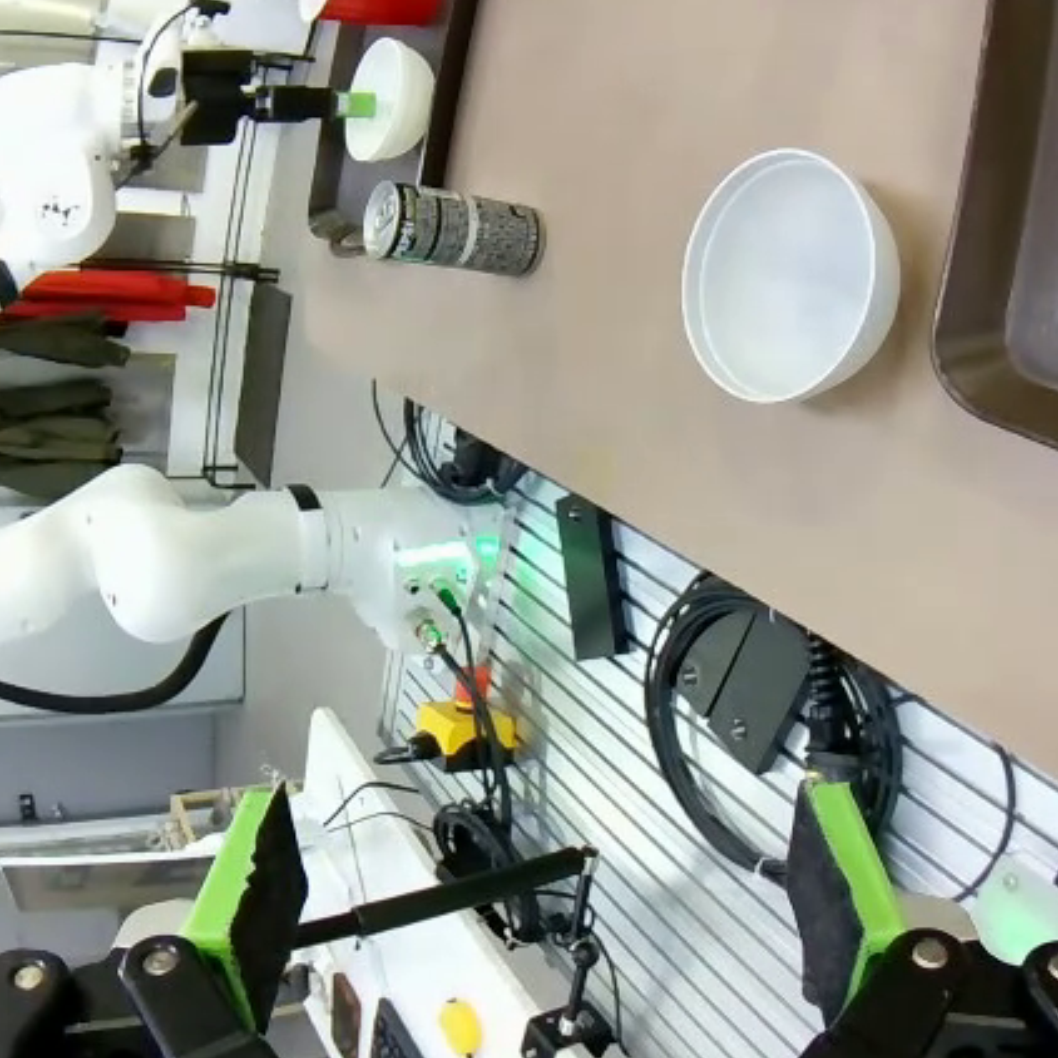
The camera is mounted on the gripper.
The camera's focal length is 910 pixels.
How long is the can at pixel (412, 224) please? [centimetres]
approximately 12.4 centimetres
